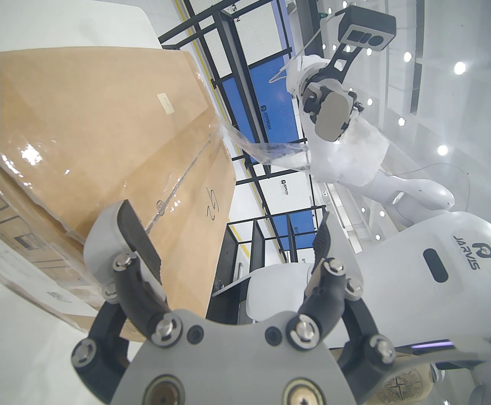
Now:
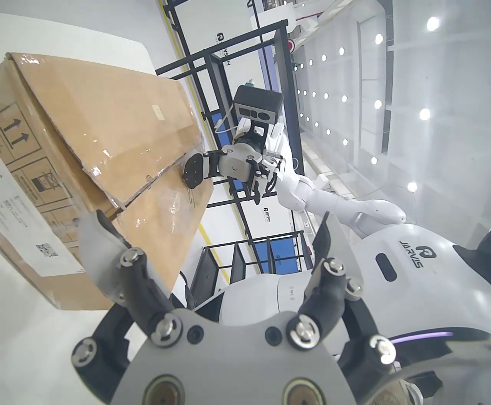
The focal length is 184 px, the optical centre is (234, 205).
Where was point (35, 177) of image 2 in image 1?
[16, 236]
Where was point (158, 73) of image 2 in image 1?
[161, 43]
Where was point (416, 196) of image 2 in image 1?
[449, 162]
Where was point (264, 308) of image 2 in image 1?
[293, 300]
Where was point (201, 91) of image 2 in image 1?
[209, 55]
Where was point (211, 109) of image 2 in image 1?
[221, 74]
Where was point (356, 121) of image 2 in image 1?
[383, 77]
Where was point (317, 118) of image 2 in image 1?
hidden
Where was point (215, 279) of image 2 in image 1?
[235, 254]
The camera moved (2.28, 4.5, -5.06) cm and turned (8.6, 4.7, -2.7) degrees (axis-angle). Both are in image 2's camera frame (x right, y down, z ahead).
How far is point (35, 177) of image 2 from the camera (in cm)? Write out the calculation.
Match in image 1: (16, 236)
Lens distortion: too large to triangulate
Estimated depth ≈ 12.9 cm
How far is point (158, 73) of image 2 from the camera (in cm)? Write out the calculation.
Match in image 1: (161, 43)
Lens distortion: too large to triangulate
Estimated depth ≈ 84.6 cm
